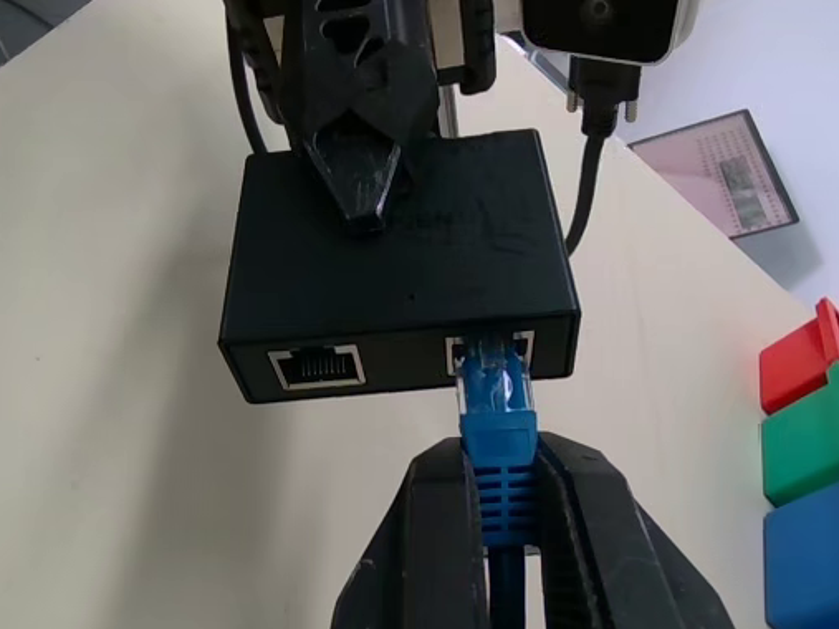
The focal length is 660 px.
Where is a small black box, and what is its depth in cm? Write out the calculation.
Position in the image: (333, 313)
Edges: (228, 280), (565, 252)
Apparent size = sqrt((565 - 228)^2 + (280 - 252)^2) = 338 px
Real size ≈ 5.7 cm
Distance = focal length * real size / apparent size = 660 * 5.7 / 338 = 11.1 cm
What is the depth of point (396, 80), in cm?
12.2
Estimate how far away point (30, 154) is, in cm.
24.4
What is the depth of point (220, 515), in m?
0.209
